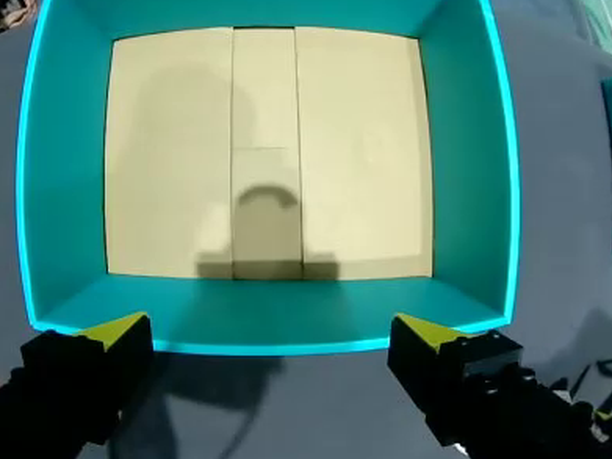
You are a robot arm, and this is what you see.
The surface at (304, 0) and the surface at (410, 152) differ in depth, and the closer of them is the surface at (304, 0).
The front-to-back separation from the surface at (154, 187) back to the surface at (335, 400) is 2 in.
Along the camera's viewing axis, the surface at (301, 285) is 12 in out.
